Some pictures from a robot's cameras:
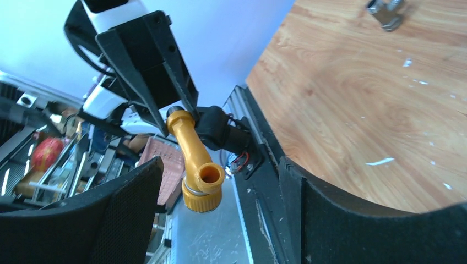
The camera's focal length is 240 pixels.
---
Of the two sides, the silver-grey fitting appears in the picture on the right.
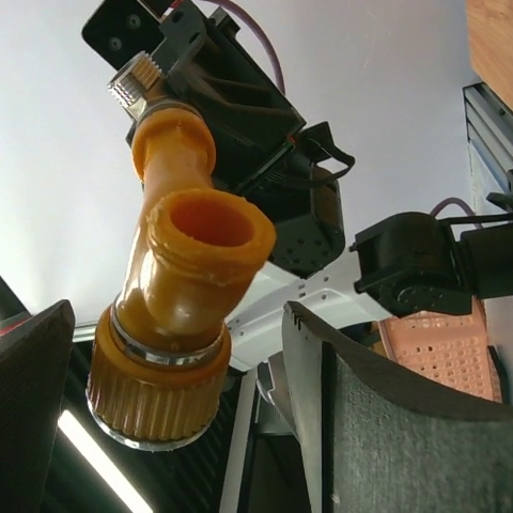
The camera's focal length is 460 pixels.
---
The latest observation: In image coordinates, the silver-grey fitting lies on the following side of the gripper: left.
